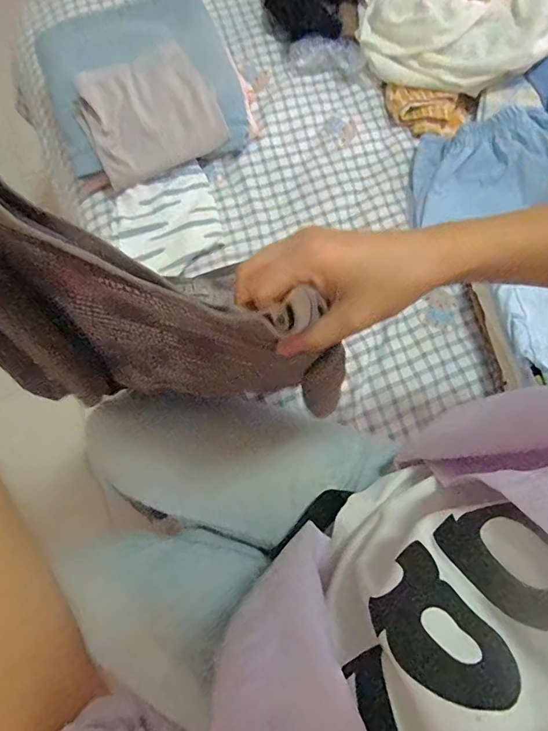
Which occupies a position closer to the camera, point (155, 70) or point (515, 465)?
point (515, 465)

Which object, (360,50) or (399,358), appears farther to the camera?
(360,50)

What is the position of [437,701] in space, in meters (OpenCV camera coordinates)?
(0.057, 0.118, 0.152)

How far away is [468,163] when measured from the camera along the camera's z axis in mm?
597

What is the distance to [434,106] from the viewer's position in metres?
0.641

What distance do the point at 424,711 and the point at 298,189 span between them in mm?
593

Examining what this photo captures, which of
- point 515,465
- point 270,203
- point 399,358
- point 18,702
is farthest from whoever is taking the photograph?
point 270,203

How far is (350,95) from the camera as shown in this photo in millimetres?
679

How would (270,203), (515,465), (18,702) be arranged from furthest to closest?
(270,203), (515,465), (18,702)

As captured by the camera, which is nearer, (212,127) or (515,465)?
(515,465)

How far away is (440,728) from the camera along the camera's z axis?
146mm

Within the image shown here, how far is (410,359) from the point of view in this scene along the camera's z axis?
1.793ft

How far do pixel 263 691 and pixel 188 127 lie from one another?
2.007ft

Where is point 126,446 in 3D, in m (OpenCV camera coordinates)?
(-0.160, 0.088, 0.469)

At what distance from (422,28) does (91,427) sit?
71.1 cm

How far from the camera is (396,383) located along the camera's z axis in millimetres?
536

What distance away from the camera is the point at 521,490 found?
197 millimetres

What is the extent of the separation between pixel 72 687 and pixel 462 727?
176 mm

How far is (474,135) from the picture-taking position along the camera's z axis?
595 mm

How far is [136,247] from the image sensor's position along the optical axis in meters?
0.560

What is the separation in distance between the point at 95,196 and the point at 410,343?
466mm

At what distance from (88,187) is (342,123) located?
38.1cm

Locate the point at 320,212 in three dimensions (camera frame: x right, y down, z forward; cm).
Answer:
(6.4, -21.1, 59.9)
